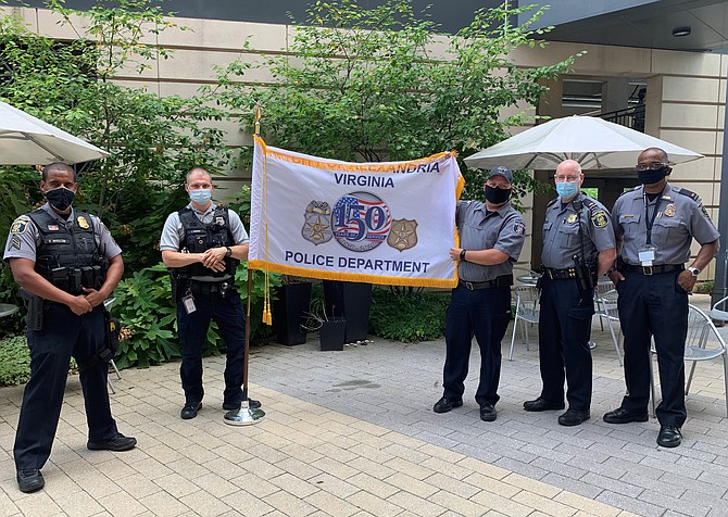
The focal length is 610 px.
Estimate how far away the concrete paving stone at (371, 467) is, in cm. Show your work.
Edge pixels: (346, 461), (390, 476)
True size: about 31.8 cm
Apparent size = sqrt((390 - 346)^2 + (476 - 461)^2) = 46 px
Depth = focal length * true size / apparent size = 610 * 31.8 / 46 = 421.7 cm
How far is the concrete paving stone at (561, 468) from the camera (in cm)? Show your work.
Edge pixels: (533, 468), (584, 469)
True size: about 34.5 cm
Apparent size = sqrt((584 - 533)^2 + (469 - 468)^2) = 51 px
Depth = focal length * true size / apparent size = 610 * 34.5 / 51 = 412.6 cm
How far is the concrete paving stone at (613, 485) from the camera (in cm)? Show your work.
Edge pixels: (578, 480), (641, 489)
True size: about 40.4 cm
Apparent size = sqrt((641 - 578)^2 + (489 - 480)^2) = 64 px
Depth = focal length * true size / apparent size = 610 * 40.4 / 64 = 385.1 cm
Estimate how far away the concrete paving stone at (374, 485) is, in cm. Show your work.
Edge pixels: (345, 478), (390, 496)
True size: about 31.4 cm
Apparent size = sqrt((390 - 345)^2 + (496 - 478)^2) = 48 px
Depth = focal length * true size / apparent size = 610 * 31.4 / 48 = 399.0 cm
